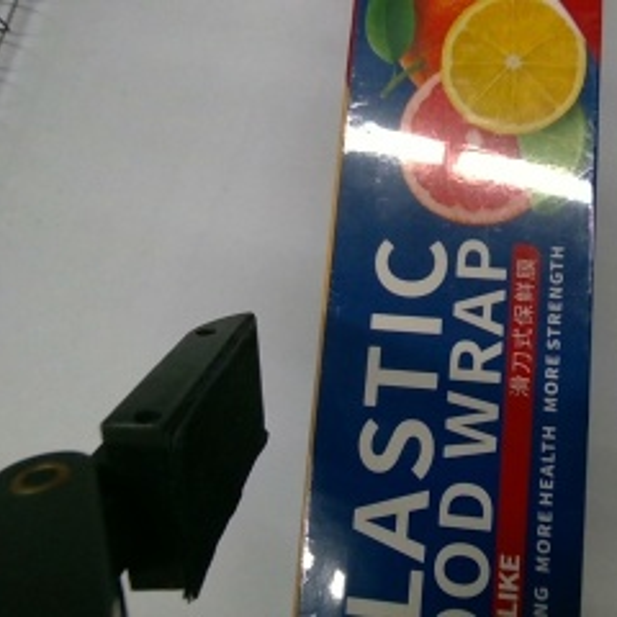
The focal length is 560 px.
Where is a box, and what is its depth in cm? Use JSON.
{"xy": [448, 456], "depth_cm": 10.2}
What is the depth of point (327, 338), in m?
0.108
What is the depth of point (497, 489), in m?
0.101
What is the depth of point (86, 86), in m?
0.182
